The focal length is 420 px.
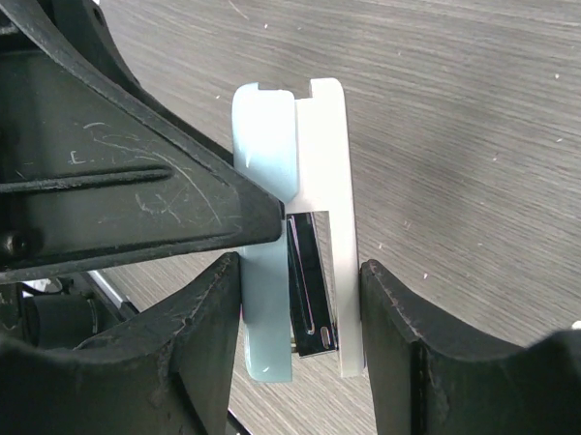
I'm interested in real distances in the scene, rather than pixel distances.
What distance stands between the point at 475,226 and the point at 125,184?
0.626 feet

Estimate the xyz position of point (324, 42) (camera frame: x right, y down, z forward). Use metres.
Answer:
(0.026, -0.131, 0.310)

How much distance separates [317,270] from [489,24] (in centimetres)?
19.6

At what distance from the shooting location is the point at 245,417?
1.052 feet

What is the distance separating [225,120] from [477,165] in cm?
21.6

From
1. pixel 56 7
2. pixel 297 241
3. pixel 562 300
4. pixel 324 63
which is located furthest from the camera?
pixel 324 63

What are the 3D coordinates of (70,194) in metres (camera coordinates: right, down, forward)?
(-0.061, -0.006, 0.118)

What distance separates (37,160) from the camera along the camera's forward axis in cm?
11.7

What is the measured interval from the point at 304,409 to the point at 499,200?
189 mm

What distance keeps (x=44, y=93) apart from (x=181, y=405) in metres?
0.091

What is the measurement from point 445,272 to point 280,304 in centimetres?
13.8

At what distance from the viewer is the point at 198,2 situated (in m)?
0.405

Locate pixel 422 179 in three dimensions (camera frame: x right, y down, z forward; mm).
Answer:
(82, -24, 255)

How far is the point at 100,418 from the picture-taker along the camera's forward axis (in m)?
0.054

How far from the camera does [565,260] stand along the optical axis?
20.6 cm

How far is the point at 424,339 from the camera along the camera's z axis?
0.247ft

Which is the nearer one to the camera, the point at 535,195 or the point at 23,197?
the point at 23,197

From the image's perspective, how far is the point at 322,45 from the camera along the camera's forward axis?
311 millimetres

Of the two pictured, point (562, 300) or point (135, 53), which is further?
point (135, 53)

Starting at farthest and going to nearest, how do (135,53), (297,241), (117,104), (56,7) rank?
1. (135,53)
2. (56,7)
3. (297,241)
4. (117,104)

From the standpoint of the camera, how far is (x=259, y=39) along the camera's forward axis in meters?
0.351

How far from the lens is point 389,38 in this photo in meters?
0.278
